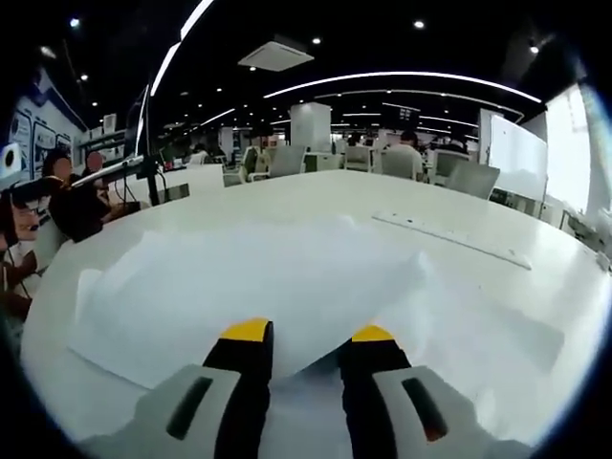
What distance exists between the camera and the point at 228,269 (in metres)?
0.180

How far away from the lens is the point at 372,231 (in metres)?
0.265

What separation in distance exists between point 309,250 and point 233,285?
0.301ft

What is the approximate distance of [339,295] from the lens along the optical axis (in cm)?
15.0

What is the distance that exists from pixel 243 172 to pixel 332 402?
2.426 metres

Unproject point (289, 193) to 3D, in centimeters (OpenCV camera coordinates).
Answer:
(-4.1, -9.1, 46.9)

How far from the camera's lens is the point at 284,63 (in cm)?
250.4

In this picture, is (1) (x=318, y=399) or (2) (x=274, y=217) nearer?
(1) (x=318, y=399)

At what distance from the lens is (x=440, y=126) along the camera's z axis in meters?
4.366

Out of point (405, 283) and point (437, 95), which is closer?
point (405, 283)

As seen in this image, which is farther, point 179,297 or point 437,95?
point 437,95

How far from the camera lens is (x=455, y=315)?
0.380 ft

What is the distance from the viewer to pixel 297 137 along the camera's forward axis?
611.5 cm

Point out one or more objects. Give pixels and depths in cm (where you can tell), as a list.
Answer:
- papers (249, 277): 17.1 cm
- long white strip (450, 239): 24.0 cm
- table (498, 316)

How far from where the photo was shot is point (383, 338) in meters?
0.076

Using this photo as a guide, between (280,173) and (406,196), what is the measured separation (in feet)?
6.457

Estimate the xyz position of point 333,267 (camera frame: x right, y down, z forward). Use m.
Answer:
(0.025, 0.033, 0.188)

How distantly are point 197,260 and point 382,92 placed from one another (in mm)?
6028
